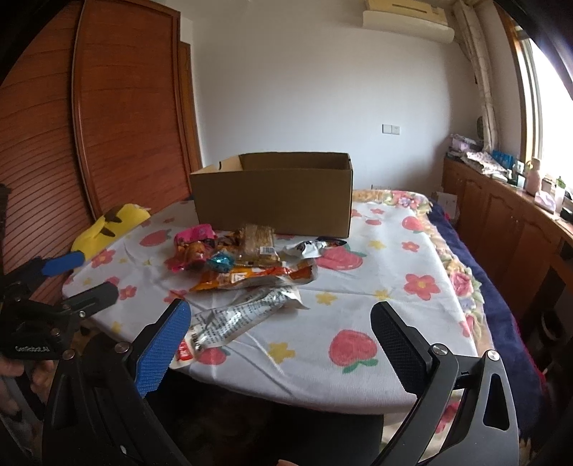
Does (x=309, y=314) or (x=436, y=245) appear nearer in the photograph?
(x=309, y=314)

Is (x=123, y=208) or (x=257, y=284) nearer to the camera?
(x=257, y=284)

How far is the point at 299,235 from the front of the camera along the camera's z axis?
0.403 m

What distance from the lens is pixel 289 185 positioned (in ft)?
1.170

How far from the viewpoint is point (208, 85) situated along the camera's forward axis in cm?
182.8

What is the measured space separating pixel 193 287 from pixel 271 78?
212.0 centimetres

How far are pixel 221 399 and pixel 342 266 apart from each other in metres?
0.366

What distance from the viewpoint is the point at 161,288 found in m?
0.286

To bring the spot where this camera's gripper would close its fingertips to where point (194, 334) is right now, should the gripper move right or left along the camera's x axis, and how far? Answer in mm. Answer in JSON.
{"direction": "left", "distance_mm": 91}

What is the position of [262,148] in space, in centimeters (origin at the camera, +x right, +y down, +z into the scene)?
(-18.7, -89.3, 208.1)

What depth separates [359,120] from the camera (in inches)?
67.81

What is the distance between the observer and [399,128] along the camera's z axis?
1.642 metres

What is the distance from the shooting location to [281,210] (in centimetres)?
38.5

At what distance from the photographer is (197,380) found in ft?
0.569

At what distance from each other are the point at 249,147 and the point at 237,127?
25.3 centimetres

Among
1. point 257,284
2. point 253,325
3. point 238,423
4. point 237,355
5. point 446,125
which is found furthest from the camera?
point 446,125

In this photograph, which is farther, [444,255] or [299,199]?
[444,255]

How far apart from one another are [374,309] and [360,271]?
20.7 cm

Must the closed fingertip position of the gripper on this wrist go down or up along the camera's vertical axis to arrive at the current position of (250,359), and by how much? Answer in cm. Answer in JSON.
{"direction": "down", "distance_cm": 8.1}

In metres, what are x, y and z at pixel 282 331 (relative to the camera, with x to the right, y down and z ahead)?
(0.001, 0.099, 0.219)

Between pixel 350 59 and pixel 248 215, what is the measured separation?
1989mm

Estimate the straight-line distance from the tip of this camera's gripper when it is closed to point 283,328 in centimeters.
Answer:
11.1

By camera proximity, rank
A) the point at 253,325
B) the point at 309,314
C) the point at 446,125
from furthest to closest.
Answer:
the point at 446,125 → the point at 309,314 → the point at 253,325

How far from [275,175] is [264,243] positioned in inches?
4.55

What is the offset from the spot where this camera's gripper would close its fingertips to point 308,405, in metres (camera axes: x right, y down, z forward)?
(0.023, 0.106, 0.017)

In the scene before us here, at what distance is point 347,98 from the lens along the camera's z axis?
5.388 ft

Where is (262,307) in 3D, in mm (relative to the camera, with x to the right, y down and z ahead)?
(-20, 75, 227)
